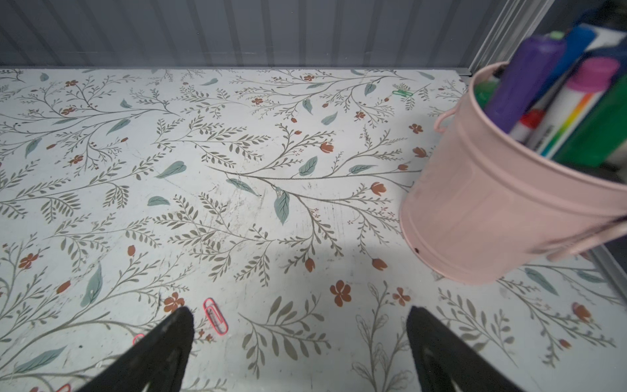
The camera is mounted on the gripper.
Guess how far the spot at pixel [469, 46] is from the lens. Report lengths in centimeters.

~39.4 centimeters

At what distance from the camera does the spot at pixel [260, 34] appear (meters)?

~0.377 meters

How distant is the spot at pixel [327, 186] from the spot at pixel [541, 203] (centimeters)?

~15.2 centimeters

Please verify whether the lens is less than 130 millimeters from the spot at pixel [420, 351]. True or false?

true

